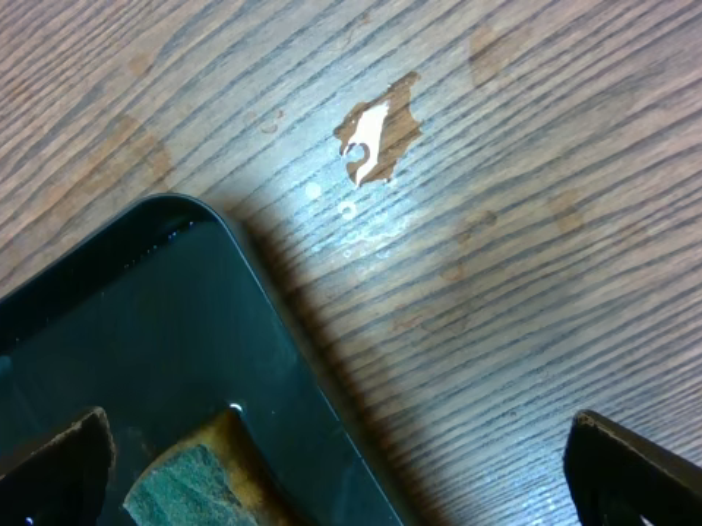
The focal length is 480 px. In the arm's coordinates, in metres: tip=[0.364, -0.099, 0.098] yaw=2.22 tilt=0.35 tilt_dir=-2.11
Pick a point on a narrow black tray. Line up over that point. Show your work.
Narrow black tray: pixel (141, 333)
Going straight down, the gripper lands at: (371, 317)
Error right in the picture ≈ -0.104 m
Error up in the picture ≈ -0.011 m
Picture right, in the arm's axes = (cos(yaw), sin(yaw)) = (cos(2.22), sin(2.22)) = (-0.605, 0.797)
Picture up, in the arm's axes = (-sin(yaw), cos(yaw)) = (-0.797, -0.605)
Move = error right × picture right + error up × picture up = -0.104 × (-0.605, 0.797) + (-0.011) × (-0.797, -0.605) = (0.072, -0.076) m
Target = tip + move = (0.364, -0.099) + (0.072, -0.076) = (0.436, -0.175) m
Distance to move = √(0.072² + (-0.076)²) = 0.105 m
Lined up before moving (within 0.02 m)? 0.105 ≥ 0.02, so no
